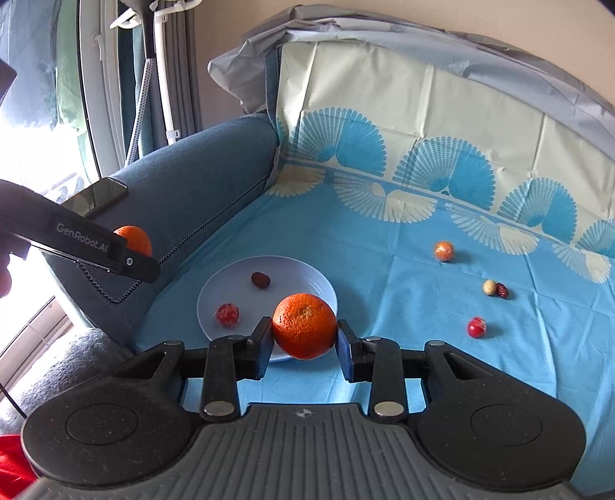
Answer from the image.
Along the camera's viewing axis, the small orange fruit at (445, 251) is 50cm out.
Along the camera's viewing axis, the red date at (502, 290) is 43cm out.
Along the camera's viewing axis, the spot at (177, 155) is 50cm out.
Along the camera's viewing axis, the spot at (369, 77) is 61cm out.
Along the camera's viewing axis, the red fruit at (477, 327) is 37cm out.
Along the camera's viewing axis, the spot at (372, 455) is 4cm out.
